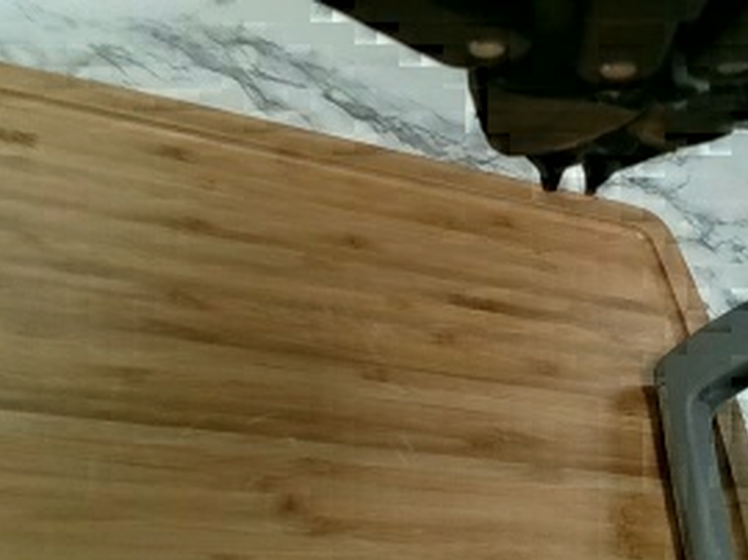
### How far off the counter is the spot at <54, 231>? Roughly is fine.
It's 2 centimetres up.

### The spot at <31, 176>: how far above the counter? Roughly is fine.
Its height is 2 centimetres.

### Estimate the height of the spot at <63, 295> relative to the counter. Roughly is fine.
It's 2 centimetres up.

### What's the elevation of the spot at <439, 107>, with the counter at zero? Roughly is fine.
Its height is 0 centimetres.

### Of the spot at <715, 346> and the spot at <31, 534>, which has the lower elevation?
The spot at <31, 534> is lower.

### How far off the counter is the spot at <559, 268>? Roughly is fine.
Its height is 2 centimetres.

